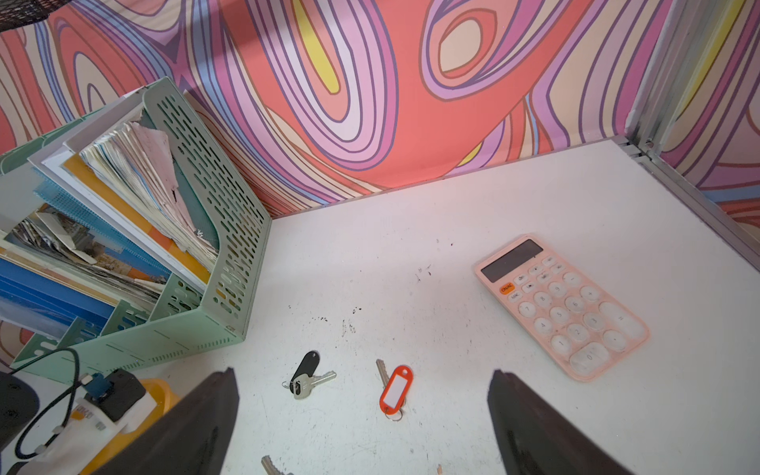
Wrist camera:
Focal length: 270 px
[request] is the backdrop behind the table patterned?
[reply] Yes, it has a colorful swirly pattern.
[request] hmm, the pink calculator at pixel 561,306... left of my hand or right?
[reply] Looks like right.
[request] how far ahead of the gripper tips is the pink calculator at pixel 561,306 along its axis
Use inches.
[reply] 6.3 inches or so.
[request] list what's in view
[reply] calculator, tagged keys, file organizer with papers and folders, gripper fingers
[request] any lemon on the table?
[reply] No, no lemon there.
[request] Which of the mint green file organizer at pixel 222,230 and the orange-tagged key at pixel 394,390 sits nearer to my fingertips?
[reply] The orange-tagged key.
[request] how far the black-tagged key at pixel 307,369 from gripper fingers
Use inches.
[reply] Approximately 10.6 inches.
